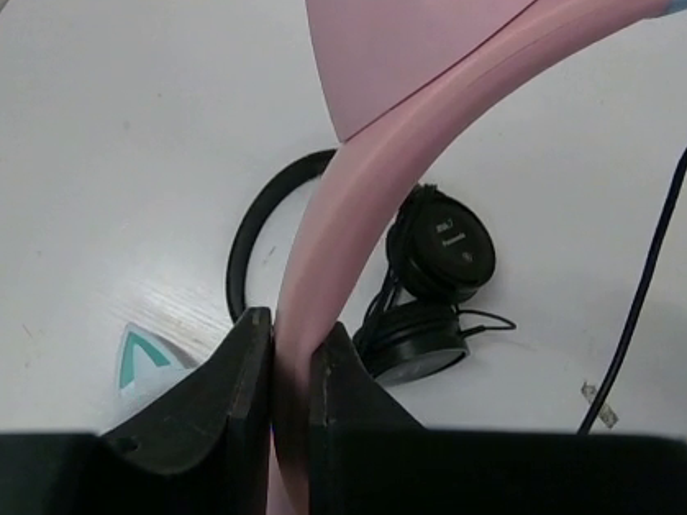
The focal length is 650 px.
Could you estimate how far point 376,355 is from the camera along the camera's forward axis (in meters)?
0.371

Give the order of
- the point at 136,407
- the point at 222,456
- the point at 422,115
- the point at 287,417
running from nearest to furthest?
the point at 222,456
the point at 422,115
the point at 287,417
the point at 136,407

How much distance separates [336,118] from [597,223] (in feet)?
1.201

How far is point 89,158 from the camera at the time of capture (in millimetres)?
479

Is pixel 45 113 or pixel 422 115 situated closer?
pixel 422 115

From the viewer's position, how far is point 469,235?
41.0cm

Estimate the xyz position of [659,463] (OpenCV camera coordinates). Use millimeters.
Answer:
(17, 11, 35)

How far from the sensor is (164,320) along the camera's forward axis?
44.4 centimetres

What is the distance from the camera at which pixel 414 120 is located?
0.104m

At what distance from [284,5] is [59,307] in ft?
0.933

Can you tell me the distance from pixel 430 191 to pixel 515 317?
0.102 meters

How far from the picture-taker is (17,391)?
1.438ft

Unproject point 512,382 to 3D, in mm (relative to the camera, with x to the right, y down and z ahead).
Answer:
(109, 81, 420)

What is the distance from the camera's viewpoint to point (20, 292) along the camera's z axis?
45.6cm

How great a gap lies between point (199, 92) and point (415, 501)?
0.487 m

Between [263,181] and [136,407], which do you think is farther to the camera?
[263,181]

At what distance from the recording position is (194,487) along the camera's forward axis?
0.201ft

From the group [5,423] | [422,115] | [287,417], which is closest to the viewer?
[422,115]

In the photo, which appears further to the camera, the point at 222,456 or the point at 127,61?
the point at 127,61

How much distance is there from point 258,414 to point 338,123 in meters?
0.054

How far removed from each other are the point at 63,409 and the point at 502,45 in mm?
421

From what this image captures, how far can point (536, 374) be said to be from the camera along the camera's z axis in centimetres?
42.0

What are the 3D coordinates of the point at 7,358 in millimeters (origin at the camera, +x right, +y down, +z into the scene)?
(-238, 71, 445)
